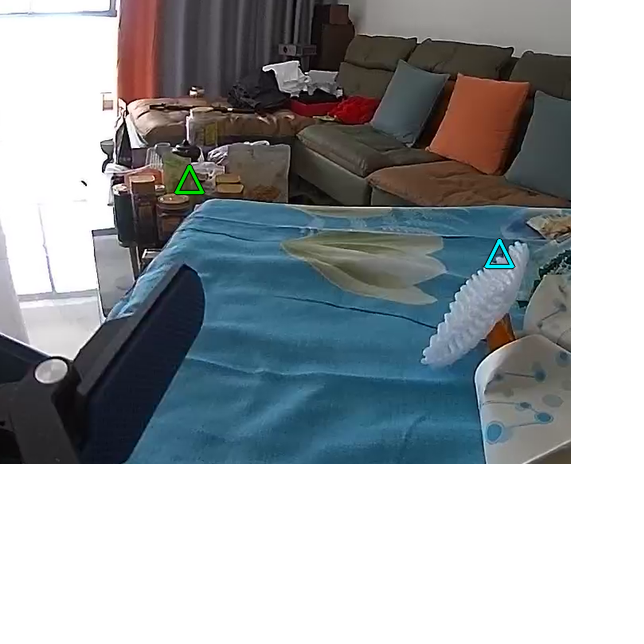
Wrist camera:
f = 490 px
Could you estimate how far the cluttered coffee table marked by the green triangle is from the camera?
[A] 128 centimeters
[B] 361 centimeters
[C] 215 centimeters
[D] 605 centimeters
[A] 128 centimeters
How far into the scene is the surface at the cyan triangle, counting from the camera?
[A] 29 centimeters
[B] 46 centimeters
[B] 46 centimeters
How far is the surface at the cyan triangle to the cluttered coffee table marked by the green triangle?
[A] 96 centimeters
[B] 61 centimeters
[A] 96 centimeters
